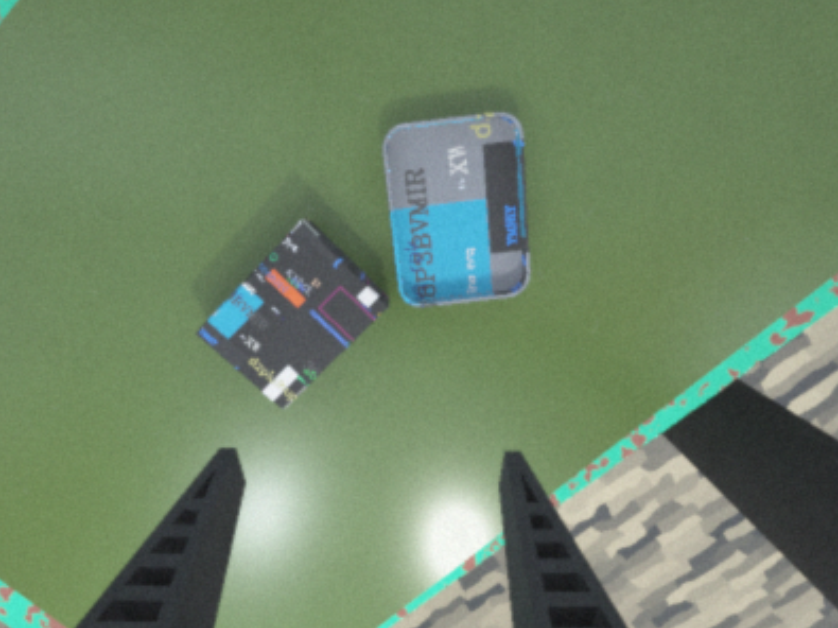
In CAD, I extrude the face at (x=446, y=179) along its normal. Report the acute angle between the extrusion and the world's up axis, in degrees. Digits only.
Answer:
0
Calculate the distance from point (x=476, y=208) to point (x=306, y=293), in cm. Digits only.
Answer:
9.5
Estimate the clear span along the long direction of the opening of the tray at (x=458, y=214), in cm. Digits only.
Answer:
8.4
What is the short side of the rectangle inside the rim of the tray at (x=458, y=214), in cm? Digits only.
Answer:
6.3
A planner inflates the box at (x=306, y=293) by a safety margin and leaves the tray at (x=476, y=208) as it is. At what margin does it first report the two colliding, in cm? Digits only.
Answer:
0.7
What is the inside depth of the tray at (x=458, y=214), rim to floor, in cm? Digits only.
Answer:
0.9
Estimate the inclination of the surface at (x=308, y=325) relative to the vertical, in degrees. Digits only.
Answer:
90
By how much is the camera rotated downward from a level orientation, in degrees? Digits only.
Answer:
76
